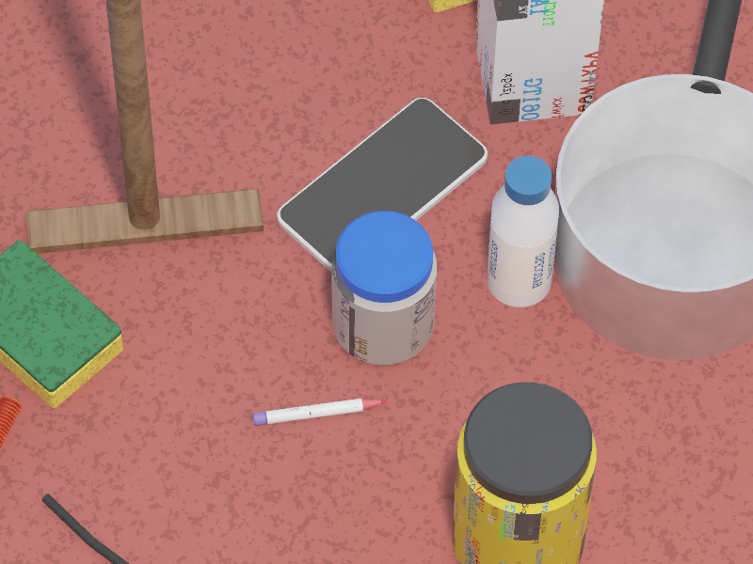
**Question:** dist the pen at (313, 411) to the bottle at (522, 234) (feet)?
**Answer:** 0.6

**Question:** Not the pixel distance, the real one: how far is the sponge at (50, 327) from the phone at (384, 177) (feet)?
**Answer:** 0.9

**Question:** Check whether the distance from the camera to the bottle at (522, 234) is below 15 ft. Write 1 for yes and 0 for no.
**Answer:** 1

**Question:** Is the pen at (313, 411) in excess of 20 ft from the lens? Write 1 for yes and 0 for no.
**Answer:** 0

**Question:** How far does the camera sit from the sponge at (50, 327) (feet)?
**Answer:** 7.3

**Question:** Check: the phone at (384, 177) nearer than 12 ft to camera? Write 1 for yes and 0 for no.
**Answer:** 1

